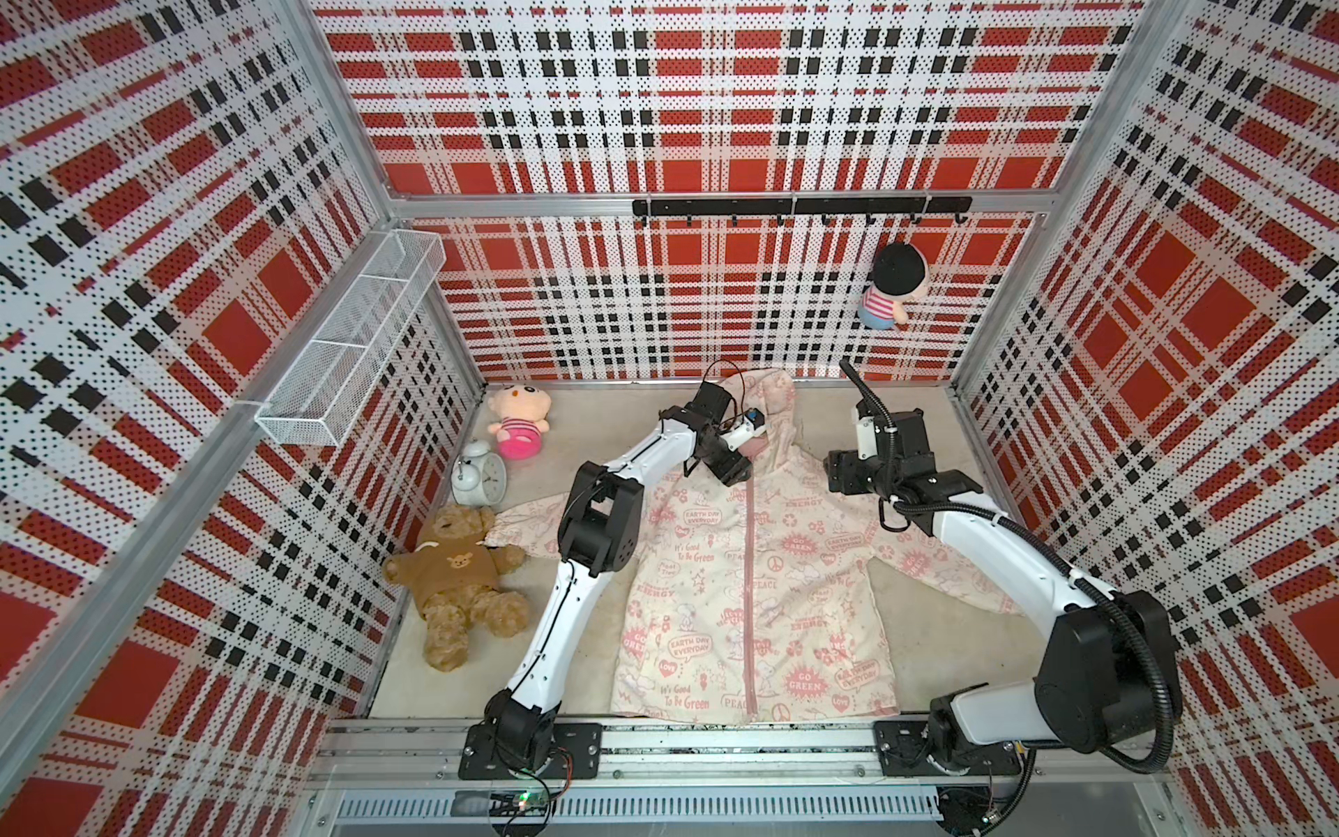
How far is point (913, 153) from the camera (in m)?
0.870
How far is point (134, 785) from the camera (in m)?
0.513
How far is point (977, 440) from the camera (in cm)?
117.8
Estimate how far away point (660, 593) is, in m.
0.900
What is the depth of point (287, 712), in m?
0.700
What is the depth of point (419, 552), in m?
0.873
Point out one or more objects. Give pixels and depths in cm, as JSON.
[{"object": "black hook rail", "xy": [962, 206], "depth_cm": 91.0}, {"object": "white alarm clock", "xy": [480, 476], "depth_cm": 94.4}, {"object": "aluminium front rail", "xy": [656, 775], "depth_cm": 74.3}, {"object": "black-haired hanging doll", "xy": [899, 270], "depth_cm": 94.2}, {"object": "brown teddy bear", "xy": [452, 574], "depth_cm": 85.1}, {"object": "pink pig plush doll", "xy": [520, 423], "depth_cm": 107.3}]
